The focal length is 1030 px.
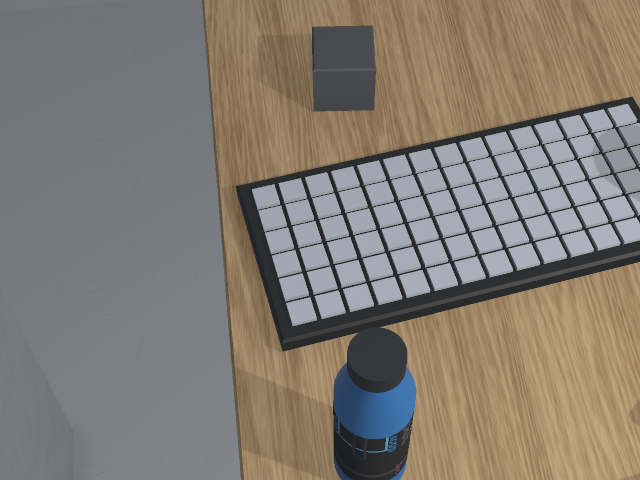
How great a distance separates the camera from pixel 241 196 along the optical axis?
2.346ft

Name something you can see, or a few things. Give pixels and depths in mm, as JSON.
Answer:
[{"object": "bottle", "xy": [373, 408], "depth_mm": 523}, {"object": "keyboard", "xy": [447, 222], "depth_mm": 696}]

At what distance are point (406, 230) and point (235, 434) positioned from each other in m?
0.992

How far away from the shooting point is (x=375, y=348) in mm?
512

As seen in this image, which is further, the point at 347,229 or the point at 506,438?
the point at 347,229

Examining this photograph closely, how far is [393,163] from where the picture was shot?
72.5 cm

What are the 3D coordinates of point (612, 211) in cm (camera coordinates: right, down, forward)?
(19.8, -1.9, 70.0)

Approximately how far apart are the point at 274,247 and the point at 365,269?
6.2 cm

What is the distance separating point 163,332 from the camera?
5.644 feet

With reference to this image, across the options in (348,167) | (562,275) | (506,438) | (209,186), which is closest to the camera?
(506,438)

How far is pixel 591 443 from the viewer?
2.047 feet

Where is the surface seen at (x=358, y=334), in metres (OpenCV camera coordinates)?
(0.019, 0.047, 0.516)

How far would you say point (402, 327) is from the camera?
67.1 centimetres

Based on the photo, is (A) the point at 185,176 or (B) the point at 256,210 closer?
(B) the point at 256,210

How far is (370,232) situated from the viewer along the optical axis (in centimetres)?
69.2

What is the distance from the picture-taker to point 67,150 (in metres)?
1.943

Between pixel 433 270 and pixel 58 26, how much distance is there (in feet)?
5.392

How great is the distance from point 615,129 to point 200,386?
1.053 metres
